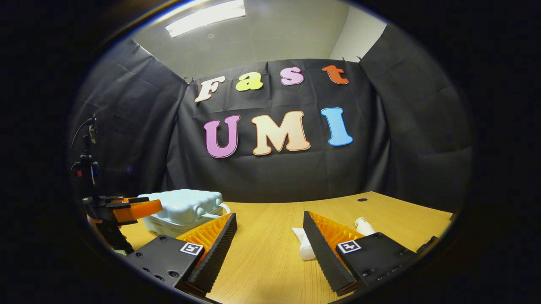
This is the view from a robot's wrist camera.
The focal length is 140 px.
The surface at <291, 165> is how far from the camera? No need to be exact.
87 centimetres.

The surface at <285, 91> is how far from the camera? No need to be exact.
99 centimetres.

The surface at <260, 164> is how far from the camera? No need to be exact.
90 centimetres.

The surface at <268, 202> is how far from the camera? No need to be exact.
86 centimetres.

The surface at <352, 161> is how far from the camera? No need to be exact.
80 centimetres.

The surface at <265, 253> is how far from the camera? No need to be exact.
26 centimetres.

